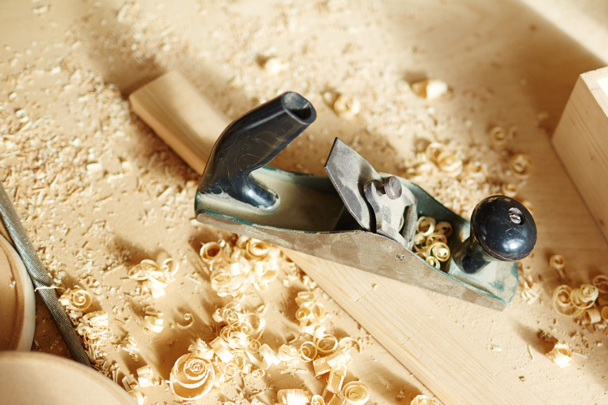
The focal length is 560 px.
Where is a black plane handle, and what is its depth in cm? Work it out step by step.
Position in the image: (255, 149)
Endpoints: (219, 194), (299, 95)
Size in the image = √((299 - 219)² + (194 - 95)²) = 127 px
Actual size ≈ 8.1 cm
Depth = focal length × actual size / size in the image = 560 × 8.1 / 127 = 35.7 cm
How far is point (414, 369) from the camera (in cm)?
41.0
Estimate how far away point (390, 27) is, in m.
0.564
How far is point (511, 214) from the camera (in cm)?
37.3
